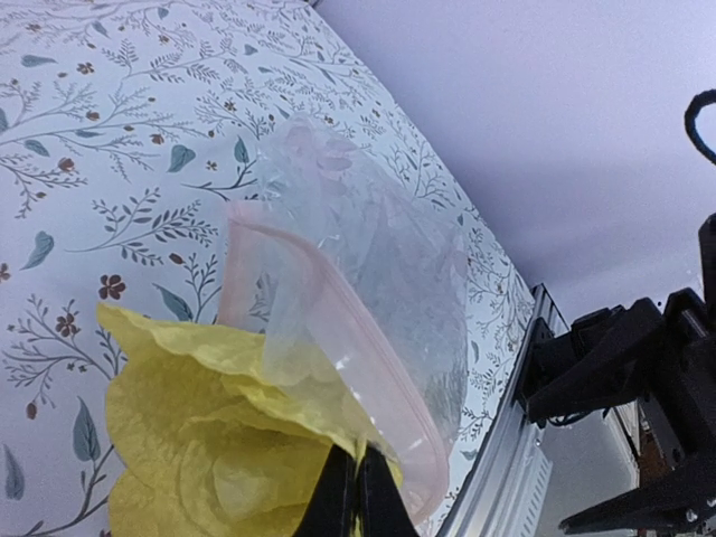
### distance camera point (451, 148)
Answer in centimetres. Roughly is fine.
65

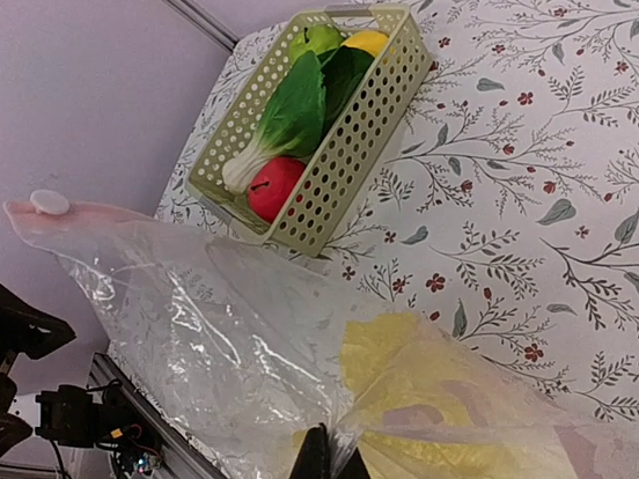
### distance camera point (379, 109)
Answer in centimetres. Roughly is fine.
39

